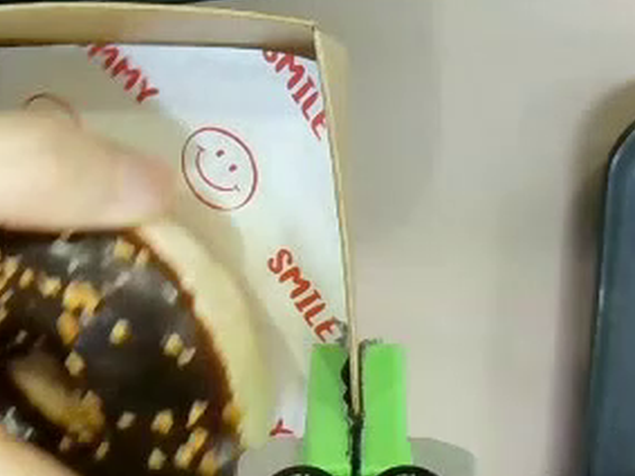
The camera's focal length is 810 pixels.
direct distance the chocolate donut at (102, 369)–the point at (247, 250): 4.0 centimetres
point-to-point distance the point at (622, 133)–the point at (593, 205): 3.4 centimetres
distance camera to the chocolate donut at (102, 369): 16.5 centimetres
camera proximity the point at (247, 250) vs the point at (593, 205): The point at (247, 250)
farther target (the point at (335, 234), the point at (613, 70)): The point at (613, 70)
